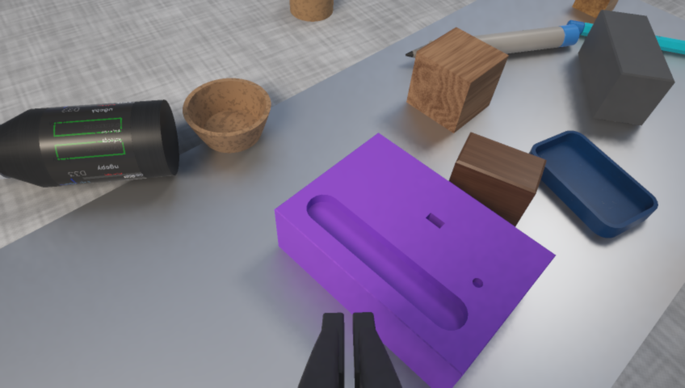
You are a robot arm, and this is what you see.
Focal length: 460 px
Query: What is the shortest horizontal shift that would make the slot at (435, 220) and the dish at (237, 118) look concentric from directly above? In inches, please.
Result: 6 in
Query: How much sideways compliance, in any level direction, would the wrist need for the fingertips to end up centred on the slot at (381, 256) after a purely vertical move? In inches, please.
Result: 2 in
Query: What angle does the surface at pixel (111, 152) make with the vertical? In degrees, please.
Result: 31 deg
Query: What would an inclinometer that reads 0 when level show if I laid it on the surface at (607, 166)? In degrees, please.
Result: 87 deg
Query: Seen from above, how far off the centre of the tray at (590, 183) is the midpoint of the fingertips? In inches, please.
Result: 8 in
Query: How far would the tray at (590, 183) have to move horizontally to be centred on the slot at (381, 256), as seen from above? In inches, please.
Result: 6 in
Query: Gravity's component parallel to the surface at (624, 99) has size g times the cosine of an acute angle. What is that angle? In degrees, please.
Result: 0 deg
